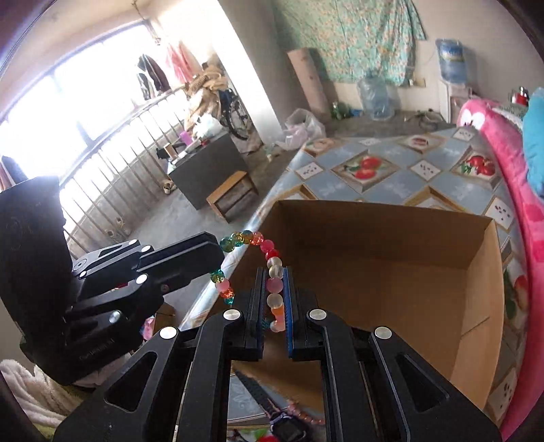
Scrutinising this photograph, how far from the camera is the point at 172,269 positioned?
0.354 feet

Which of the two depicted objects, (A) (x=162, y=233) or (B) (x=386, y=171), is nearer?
(B) (x=386, y=171)

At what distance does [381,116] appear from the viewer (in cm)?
157.2

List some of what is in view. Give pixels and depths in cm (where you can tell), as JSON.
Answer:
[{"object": "pink bead string", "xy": [303, 413]}, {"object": "wooden stool", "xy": [235, 194], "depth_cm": 141.9}, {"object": "open cardboard box", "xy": [391, 245], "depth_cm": 26.4}, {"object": "bracelet", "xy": [274, 285]}, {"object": "wristwatch", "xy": [289, 430]}, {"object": "table", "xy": [391, 184], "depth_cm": 38.8}]

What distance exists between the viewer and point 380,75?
4.559 ft

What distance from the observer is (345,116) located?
1831 millimetres

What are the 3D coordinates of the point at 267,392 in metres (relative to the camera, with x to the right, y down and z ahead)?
(-0.014, 0.230, 0.215)

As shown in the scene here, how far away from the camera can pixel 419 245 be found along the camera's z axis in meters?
0.238

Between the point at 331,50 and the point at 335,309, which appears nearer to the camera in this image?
the point at 335,309

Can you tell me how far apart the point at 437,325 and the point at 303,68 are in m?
2.064

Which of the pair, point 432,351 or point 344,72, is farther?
point 344,72

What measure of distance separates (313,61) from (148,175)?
7.138 ft

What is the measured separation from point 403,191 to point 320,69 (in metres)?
1.945

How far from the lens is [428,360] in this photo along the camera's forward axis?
161 millimetres

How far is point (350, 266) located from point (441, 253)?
0.472 feet

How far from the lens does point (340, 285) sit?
11.45 inches

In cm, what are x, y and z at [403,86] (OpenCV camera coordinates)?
(116.7, -125.8, 136.2)

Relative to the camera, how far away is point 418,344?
18.2 centimetres
